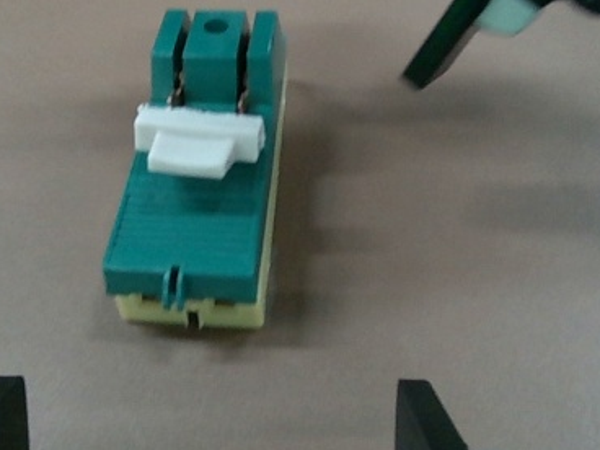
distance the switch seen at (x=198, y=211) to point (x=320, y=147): 7.4 cm.
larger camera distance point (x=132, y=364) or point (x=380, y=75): Point (x=380, y=75).
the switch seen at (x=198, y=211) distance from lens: 18.1 cm.
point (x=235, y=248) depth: 17.4 cm.
